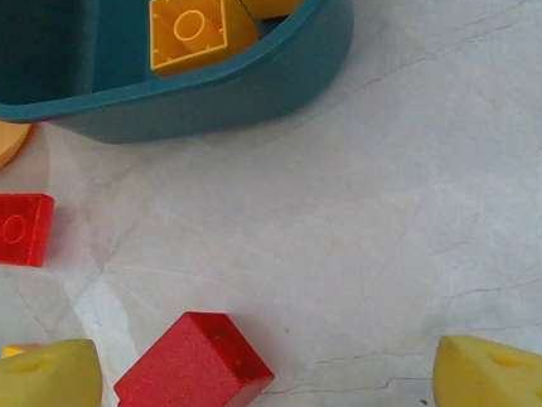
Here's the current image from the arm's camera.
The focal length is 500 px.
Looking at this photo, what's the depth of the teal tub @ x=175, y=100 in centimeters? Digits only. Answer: 16.3
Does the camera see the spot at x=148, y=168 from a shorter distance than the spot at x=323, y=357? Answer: No
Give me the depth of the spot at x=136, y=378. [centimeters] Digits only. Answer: 17.0
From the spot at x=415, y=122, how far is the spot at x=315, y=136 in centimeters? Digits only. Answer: 3.9
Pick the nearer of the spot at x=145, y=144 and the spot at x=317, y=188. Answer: spot at x=317, y=188
